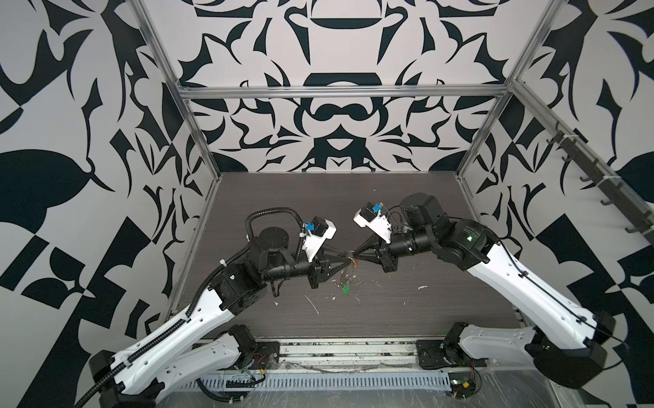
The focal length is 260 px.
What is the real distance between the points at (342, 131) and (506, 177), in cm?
66.3
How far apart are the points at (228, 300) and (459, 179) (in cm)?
117.3
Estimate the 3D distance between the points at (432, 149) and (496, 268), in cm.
85.0
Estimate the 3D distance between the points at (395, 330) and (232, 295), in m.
0.558
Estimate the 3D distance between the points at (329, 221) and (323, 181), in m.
0.710
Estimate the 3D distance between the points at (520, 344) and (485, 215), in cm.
71.0
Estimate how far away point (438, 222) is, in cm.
48.9
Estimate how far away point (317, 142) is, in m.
1.149
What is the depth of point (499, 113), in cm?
100.5
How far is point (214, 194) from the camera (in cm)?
119.9
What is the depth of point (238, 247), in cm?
51.2
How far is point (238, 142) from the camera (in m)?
1.145
